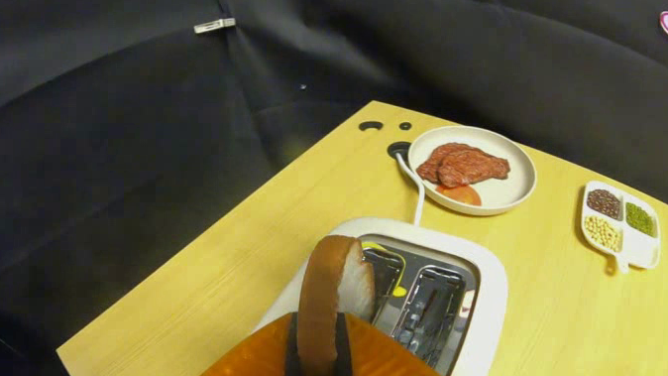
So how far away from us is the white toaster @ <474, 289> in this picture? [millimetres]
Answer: About 165 millimetres from the camera.
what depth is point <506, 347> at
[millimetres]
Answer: About 263 millimetres.
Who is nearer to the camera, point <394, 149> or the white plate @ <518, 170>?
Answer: the white plate @ <518, 170>
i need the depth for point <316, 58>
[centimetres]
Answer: 72.4 centimetres or so.
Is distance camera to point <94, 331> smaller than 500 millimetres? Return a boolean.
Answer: true
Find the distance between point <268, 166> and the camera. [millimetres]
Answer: The depth is 956 millimetres.
